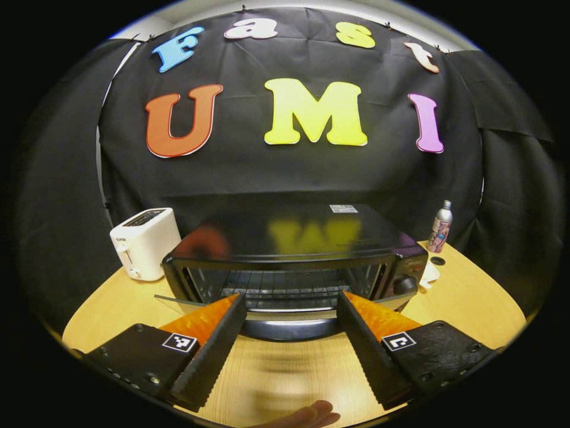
How far from the camera would you say the point at 394,289 is in cm? Roughly is fine. Just the number.
18
How far from the camera would you say the point at 259,259 is in cm? Roughly is fine. Just the number.
17
How far from the camera would you say the point at 284,173 is in cm? Roughly is fine. Just the number.
55
How far from the camera would you say the point at 340,132 is in cm? Roughly is fine. Just the number.
52
